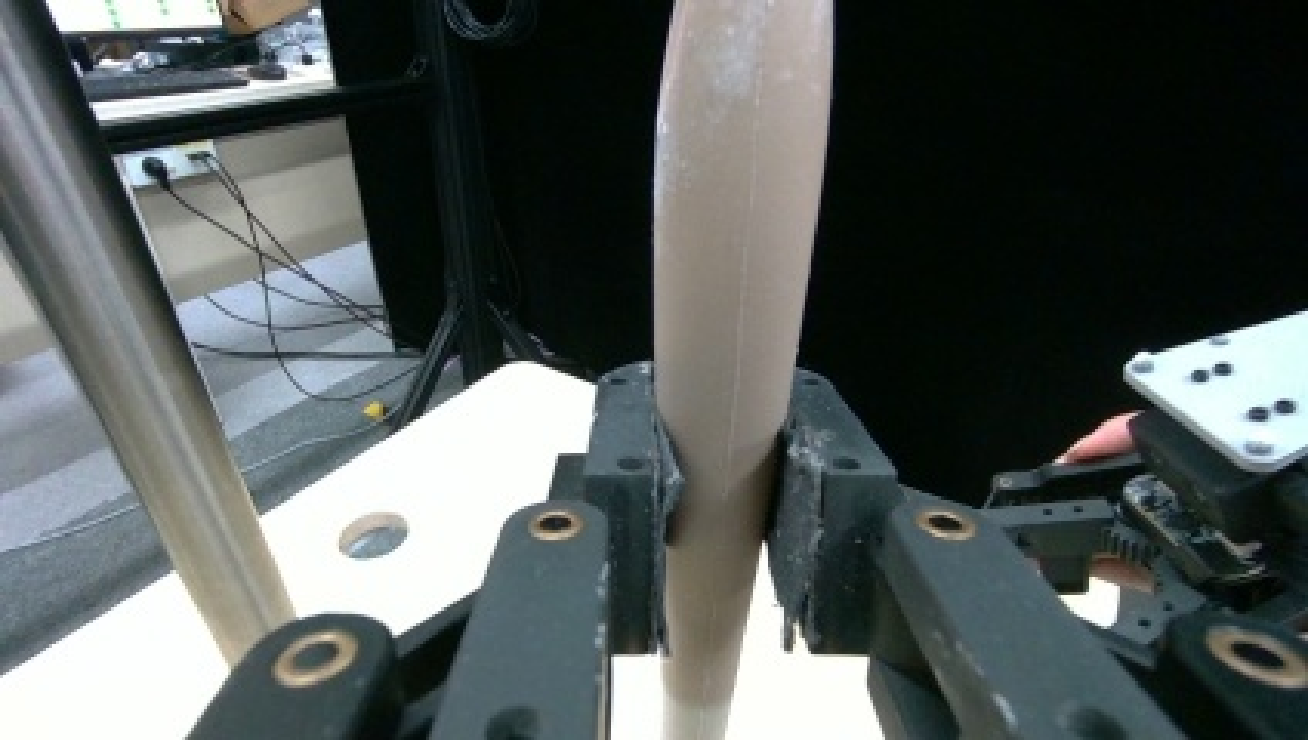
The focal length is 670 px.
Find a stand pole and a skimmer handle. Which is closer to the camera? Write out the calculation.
Stand pole: at (118, 325), depth: about 11.3 cm
Skimmer handle: at (738, 309), depth: about 7.8 cm
Depths: 7.8 < 11.3
Answer: skimmer handle
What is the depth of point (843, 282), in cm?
102.3
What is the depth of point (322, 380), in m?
1.664
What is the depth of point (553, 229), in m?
1.301
